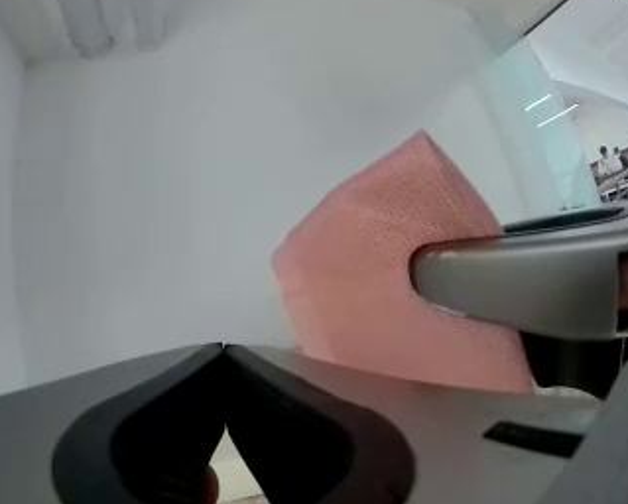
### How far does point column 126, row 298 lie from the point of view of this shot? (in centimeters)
around 75.0 cm

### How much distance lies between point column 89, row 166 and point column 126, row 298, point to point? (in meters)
around 0.438 m

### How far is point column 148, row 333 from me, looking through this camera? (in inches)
around 30.2 in

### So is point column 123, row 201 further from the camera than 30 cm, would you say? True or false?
true

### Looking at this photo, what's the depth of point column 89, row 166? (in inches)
around 28.4 in

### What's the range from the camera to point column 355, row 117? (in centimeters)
around 114.9 cm

